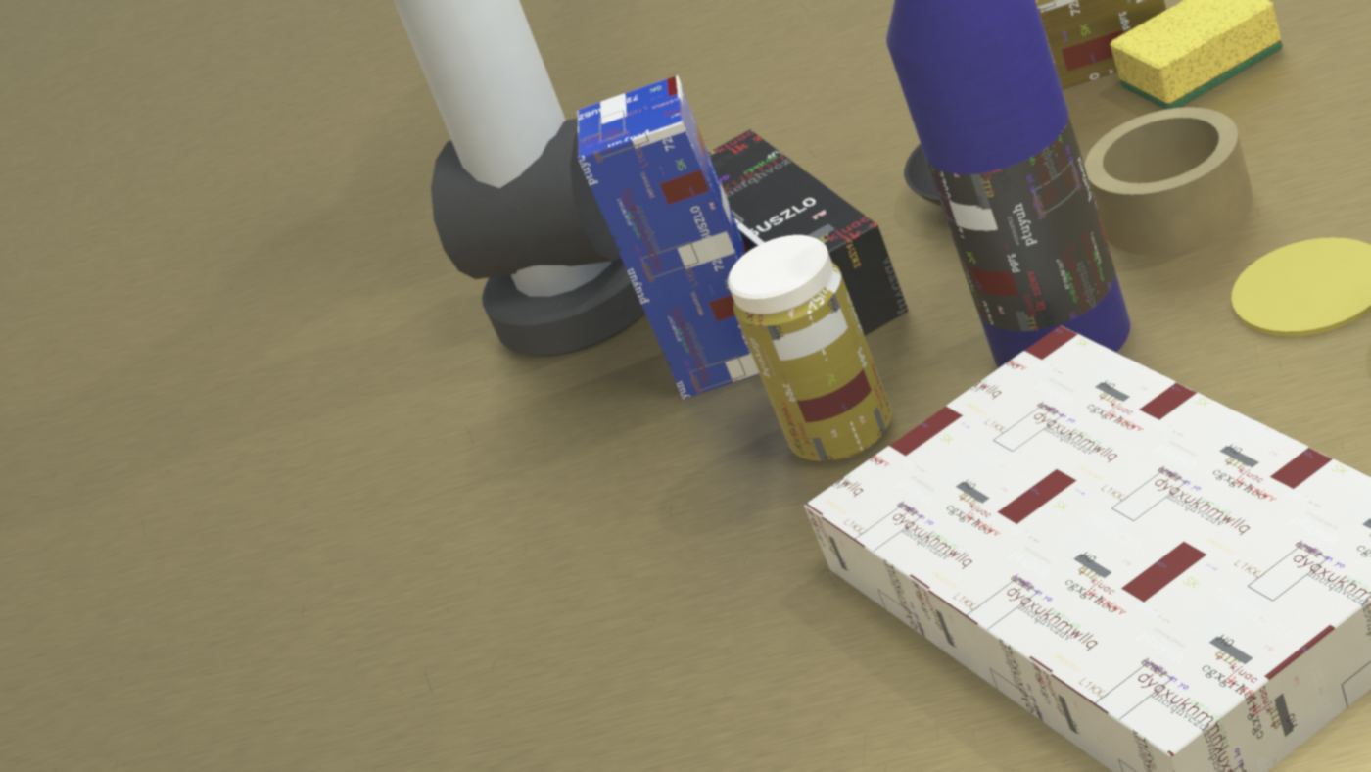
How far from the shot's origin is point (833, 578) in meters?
1.33

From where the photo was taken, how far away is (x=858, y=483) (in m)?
1.31

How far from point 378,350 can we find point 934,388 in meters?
0.48

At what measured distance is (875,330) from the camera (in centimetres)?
152.5

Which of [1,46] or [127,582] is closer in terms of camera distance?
[127,582]

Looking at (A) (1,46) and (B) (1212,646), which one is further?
(A) (1,46)

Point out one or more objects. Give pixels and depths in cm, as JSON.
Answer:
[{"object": "coaster", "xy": [1305, 288], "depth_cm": 139.2}, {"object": "jar", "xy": [809, 349], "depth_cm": 137.0}]

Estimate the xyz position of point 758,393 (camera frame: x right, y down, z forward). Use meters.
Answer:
(0.048, 0.005, 1.514)

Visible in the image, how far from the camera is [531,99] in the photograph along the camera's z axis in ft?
5.16

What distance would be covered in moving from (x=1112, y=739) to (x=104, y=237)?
125.5 cm

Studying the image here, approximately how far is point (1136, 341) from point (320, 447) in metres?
0.59

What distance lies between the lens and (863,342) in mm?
1399

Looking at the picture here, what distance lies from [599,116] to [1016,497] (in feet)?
1.30

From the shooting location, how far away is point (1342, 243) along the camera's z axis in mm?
1416

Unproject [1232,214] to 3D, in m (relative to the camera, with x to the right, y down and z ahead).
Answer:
(0.350, -0.110, 1.472)

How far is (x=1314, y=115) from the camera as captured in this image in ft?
5.08

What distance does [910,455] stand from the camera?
1.32m

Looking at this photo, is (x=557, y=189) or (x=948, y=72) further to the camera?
(x=557, y=189)
